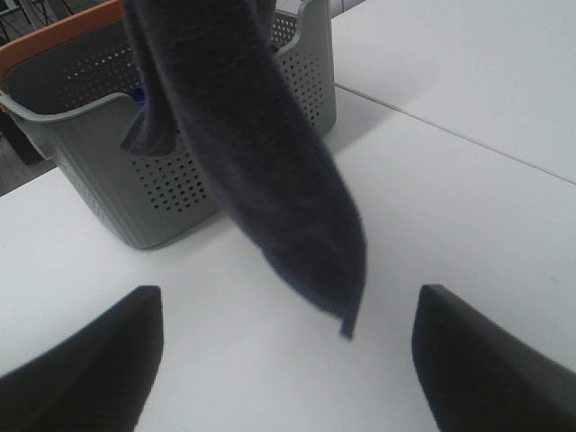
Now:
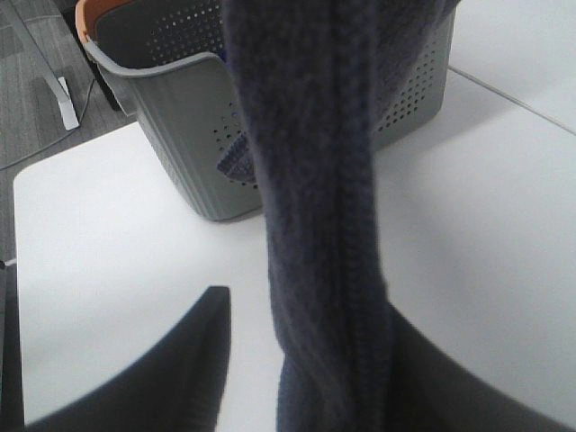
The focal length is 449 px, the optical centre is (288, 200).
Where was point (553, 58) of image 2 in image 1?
[422, 70]
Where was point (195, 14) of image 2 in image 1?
[103, 60]
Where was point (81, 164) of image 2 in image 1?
[2, 215]
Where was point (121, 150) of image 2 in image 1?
[43, 196]
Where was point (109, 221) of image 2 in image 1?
[39, 265]
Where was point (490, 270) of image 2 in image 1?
[389, 249]
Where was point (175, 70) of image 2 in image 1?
[89, 112]
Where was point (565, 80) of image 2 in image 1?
[433, 87]
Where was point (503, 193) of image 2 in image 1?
[393, 186]
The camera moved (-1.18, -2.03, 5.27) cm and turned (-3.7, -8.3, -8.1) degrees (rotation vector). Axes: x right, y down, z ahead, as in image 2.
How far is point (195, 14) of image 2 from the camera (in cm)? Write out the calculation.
In image 1: (103, 60)
Lens distortion: small
With the camera's turn undone = (103, 60) rotated by (3.7, 8.3, 8.1) degrees = (194, 15)
Shift in x = 194 - 195 = -1 px, too small to triangulate
Depth by eye ~ 57.5 cm
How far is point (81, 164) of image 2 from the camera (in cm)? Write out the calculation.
In image 1: (2, 215)
Lens distortion: small
With the camera's turn undone = (2, 215) rotated by (3.7, 8.3, 8.1) degrees = (88, 153)
Shift in y = 153 - 164 = -11 px
Pixels from centre = 153 - 200 = -47 px
Depth = (focal length * move down - pixels from centre * move ahead) / shift = (449 * (-2.03) - (-47) * 5.27) / (-11) = (-911.47 - (-247.69)) / (-11) = -663.78 / (-11) = 60.3 cm
